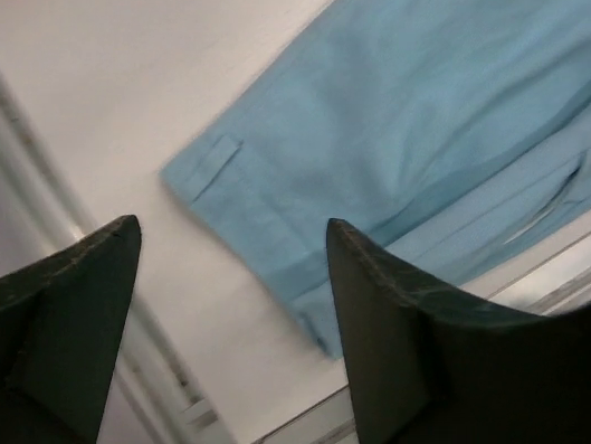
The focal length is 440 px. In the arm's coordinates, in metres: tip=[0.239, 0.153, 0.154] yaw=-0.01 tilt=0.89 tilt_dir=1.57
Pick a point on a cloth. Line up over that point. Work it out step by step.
Cloth: at (436, 114)
Where the gripper would land: (242, 206)
Error right in the picture ≈ 0.113 m
Error up in the picture ≈ 0.055 m
Picture right, in the arm's axes = (cos(yaw), sin(yaw)) = (cos(-0.01), sin(-0.01)) = (1.000, -0.010)
Picture up, in the arm's axes = (-sin(yaw), cos(yaw)) = (0.010, 1.000)
Move = error right × picture right + error up × picture up = 0.113 × (1.000, -0.010) + 0.055 × (0.010, 1.000) = (0.114, 0.054) m
Target = tip + move = (0.239, 0.153) + (0.114, 0.054) = (0.353, 0.207) m
Length of the move = √(0.114² + 0.054²) = 0.126 m
Lined up before moving (within 0.02 m)? 0.126 ≥ 0.02, so no
